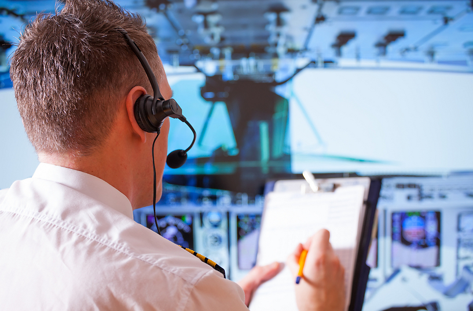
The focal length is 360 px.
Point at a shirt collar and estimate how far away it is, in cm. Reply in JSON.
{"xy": [86, 186], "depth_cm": 36.5}
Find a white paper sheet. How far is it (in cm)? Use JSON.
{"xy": [297, 229], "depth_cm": 64.7}
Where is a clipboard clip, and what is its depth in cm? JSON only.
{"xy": [315, 185], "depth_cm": 67.6}
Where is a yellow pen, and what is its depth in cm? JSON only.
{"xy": [301, 265], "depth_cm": 56.3}
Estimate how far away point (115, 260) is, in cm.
30.9
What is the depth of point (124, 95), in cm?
38.6
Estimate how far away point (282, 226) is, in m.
0.67
